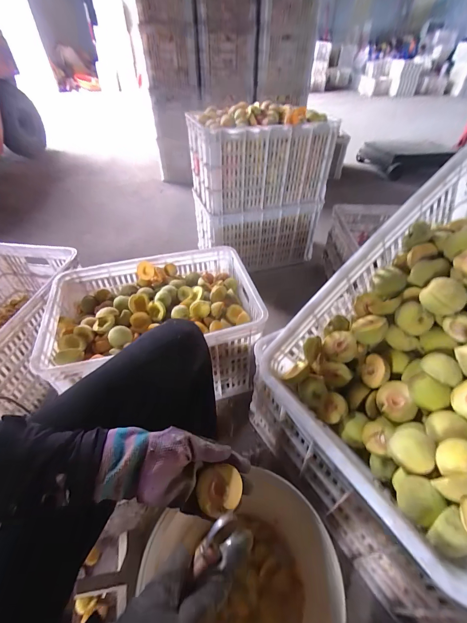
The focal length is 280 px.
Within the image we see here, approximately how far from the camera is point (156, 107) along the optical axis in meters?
2.249

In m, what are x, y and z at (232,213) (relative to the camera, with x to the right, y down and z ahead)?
(-0.005, -0.397, 1.124)

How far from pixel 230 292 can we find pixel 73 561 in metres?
0.633

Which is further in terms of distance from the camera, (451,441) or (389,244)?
(389,244)

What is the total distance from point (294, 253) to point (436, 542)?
1204 mm

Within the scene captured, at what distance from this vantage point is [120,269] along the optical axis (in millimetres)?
842

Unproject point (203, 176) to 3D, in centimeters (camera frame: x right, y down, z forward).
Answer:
(-11.4, -52.2, 107.2)

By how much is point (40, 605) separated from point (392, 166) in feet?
9.753

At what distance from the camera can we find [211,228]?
3.757 feet

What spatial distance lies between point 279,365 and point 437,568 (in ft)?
0.981

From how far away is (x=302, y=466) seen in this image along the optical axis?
58.1 centimetres

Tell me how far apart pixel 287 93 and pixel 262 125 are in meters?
1.366

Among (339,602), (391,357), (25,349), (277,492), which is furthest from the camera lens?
(25,349)

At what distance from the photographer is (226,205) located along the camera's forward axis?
1.139m

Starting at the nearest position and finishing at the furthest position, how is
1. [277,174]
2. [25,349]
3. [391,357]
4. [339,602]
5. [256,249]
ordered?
1. [339,602]
2. [391,357]
3. [25,349]
4. [277,174]
5. [256,249]

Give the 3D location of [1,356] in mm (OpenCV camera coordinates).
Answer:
(-551, 106, 657)

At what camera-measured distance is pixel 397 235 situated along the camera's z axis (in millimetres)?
472

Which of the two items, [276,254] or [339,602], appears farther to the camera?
[276,254]

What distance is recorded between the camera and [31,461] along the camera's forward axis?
28.4 centimetres

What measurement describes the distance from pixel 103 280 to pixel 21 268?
400 mm

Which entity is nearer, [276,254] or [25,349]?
[25,349]

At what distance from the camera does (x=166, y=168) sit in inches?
97.55

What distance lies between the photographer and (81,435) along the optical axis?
30.6 cm
